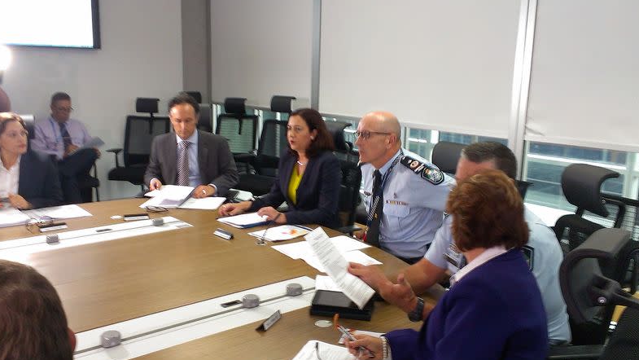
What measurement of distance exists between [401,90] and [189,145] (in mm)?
1894

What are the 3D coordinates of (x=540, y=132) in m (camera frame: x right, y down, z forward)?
(1.52, -0.33, 3.66)

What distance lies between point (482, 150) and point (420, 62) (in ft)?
7.75

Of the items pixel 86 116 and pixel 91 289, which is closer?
pixel 91 289

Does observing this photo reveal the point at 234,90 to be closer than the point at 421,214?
No

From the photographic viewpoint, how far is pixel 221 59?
660cm

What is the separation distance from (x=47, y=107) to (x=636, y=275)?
18.3ft

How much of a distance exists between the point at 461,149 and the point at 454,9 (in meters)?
1.46

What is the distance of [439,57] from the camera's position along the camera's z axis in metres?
4.18

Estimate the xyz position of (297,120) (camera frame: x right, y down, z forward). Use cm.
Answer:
(-13, -36, 315)

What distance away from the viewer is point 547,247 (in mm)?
1842

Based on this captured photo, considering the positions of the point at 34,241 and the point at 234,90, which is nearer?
the point at 34,241

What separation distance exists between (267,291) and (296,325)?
0.28m

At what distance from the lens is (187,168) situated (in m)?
3.65

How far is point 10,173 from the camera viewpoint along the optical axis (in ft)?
10.1

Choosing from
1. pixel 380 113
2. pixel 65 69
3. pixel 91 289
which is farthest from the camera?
pixel 65 69

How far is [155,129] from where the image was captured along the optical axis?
597 centimetres

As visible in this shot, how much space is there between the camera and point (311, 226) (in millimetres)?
2837

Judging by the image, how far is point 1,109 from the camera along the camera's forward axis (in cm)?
418

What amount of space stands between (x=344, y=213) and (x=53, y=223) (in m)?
1.79

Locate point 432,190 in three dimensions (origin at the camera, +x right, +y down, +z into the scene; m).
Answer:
(0.56, 0.05, 2.62)

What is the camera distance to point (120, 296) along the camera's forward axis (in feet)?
5.89

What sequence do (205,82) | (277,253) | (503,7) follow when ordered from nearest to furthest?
(277,253), (503,7), (205,82)
